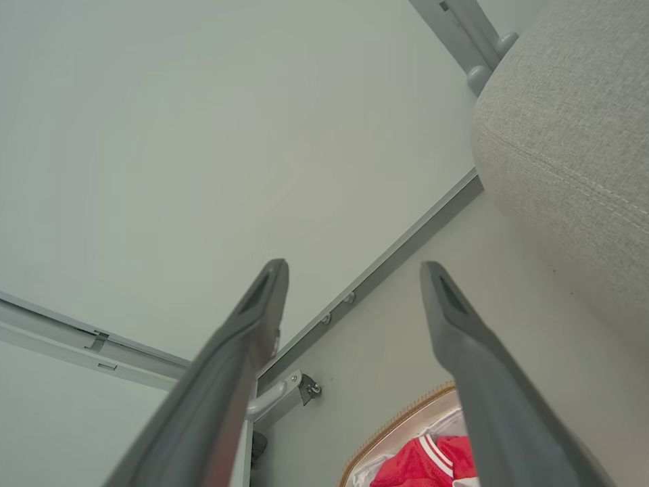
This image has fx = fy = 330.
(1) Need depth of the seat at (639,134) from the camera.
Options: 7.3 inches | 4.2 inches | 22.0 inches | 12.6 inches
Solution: 7.3 inches
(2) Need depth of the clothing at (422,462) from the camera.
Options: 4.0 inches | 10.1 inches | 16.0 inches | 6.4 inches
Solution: 16.0 inches
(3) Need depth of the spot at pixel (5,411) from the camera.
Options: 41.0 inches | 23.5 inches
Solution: 23.5 inches
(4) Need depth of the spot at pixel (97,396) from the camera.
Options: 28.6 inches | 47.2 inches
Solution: 28.6 inches
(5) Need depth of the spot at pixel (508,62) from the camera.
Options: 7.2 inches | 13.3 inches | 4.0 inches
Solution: 13.3 inches
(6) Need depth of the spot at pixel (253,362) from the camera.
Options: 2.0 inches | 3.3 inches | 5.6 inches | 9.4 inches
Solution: 3.3 inches
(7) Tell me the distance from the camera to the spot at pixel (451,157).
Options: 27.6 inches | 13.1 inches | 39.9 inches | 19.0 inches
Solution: 27.6 inches
